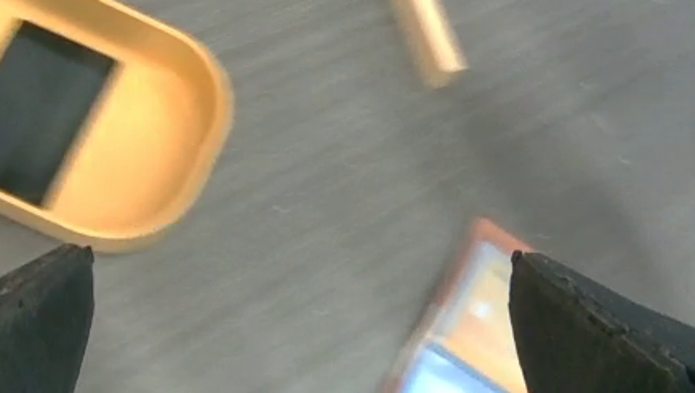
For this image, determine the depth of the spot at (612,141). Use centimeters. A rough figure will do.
Around 42 cm.
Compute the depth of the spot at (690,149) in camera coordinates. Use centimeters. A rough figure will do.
I'd estimate 44 cm.
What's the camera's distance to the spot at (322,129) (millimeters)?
Looks like 367 mm.
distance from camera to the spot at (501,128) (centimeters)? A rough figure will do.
The spot at (501,128) sits about 40 cm away.
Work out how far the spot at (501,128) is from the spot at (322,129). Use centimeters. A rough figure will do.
That's roughly 11 cm.
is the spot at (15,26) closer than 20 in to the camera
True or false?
true
